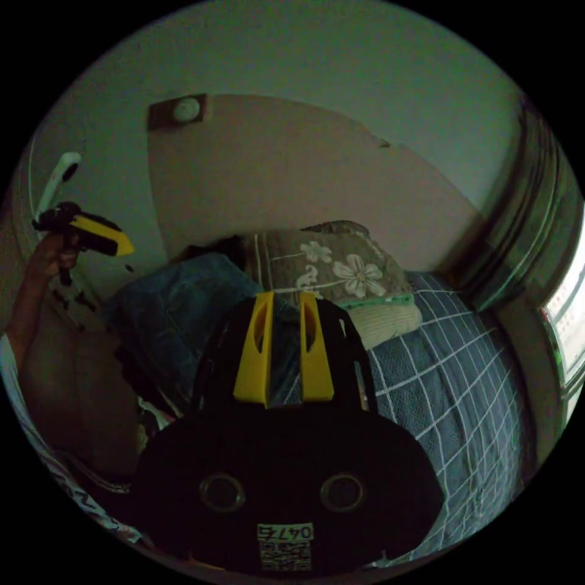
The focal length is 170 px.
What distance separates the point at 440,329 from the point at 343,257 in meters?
0.798

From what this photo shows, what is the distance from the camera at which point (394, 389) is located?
539 millimetres

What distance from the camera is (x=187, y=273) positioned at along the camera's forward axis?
0.487m

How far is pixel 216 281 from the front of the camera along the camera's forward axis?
1.593 feet

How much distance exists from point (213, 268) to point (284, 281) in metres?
0.237

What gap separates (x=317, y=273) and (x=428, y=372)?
691 millimetres

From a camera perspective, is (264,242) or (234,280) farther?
(264,242)

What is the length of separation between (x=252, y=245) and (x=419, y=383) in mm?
907

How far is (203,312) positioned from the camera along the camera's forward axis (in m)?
0.423

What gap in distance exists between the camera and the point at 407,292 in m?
0.635

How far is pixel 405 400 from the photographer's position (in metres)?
0.514

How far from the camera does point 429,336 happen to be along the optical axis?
75.4cm

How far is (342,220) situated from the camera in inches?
29.75

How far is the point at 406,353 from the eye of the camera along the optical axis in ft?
2.158

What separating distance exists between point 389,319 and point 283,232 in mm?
534

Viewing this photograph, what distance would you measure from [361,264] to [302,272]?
23.8 cm

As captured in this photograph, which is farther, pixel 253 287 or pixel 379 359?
pixel 379 359

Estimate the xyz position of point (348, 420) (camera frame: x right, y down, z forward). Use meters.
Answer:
(0.018, 0.041, 0.047)

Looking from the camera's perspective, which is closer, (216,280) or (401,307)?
(216,280)

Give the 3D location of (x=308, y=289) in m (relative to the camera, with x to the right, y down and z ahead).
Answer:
(0.042, -0.028, 0.524)

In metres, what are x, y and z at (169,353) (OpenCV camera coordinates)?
(-0.306, 0.133, 0.339)
